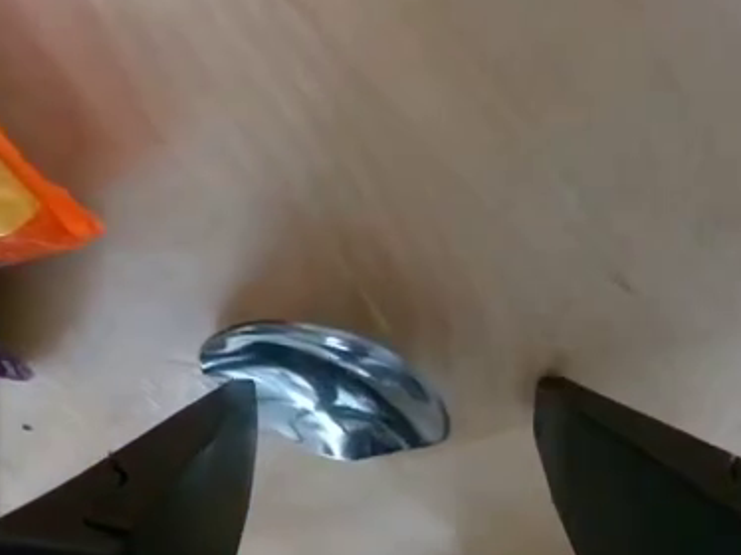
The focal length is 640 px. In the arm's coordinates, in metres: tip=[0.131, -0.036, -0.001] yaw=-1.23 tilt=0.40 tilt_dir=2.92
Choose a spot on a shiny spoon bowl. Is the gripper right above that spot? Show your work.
Shiny spoon bowl: pixel (349, 401)
Where the gripper would land: (394, 397)
Error right in the picture ~ -0.008 m
Error up in the picture ~ -0.001 m
Picture right, in the arm's axes = (cos(yaw), sin(yaw)) = (cos(-1.23), sin(-1.23)) = (0.334, -0.942)
Picture up, in the arm's axes = (-sin(yaw), cos(yaw)) = (0.942, 0.334)
Move = error right * picture right + error up * picture up = -0.008 * (0.334, -0.942) + (-0.001) * (0.942, 0.334) = (-0.004, 0.007) m
New position = tip + move = (0.131, -0.036) + (-0.004, 0.007) = (0.127, -0.029) m
Length of the move = sqrt((-0.004)**2 + 0.007**2) = 0.008 m
Lined up (within 0.02 m)? 0.008 < 0.02, so yes
